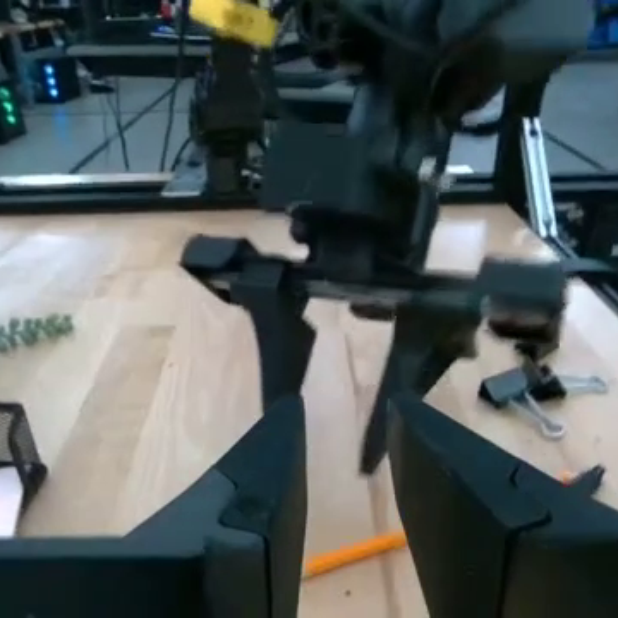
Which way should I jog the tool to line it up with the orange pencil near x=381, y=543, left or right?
right
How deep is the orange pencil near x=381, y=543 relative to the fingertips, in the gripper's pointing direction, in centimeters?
13
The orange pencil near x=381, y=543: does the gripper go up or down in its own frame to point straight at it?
down
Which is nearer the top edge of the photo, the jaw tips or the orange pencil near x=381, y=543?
the jaw tips
